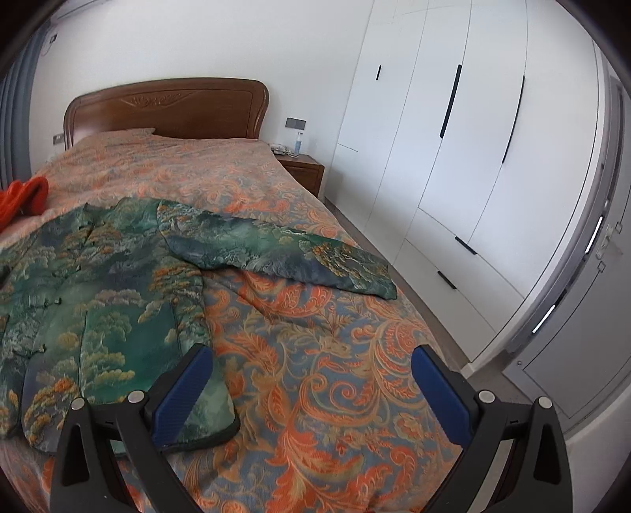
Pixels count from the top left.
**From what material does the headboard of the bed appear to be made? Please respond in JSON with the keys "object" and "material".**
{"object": "headboard", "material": "wood"}

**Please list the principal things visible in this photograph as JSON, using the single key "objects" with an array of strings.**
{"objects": ["bed", "patterned bedspread", "green patterned garment", "orange-red cloth item", "bedside table", "bottle", "built-in cupboards", "door", "curtain", "gripper jaws"]}

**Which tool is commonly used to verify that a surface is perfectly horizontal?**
A spirit level

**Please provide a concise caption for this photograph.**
Patterned garment laid out on a bed

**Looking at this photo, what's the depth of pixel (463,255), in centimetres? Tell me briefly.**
109.5cm, roughly.

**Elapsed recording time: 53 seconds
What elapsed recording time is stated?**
The stated elapsed recording time is 53 seconds.

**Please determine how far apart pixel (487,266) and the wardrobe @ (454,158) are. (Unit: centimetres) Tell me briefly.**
Best guess: 61.2cm.

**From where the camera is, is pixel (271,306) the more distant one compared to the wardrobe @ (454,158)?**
nope

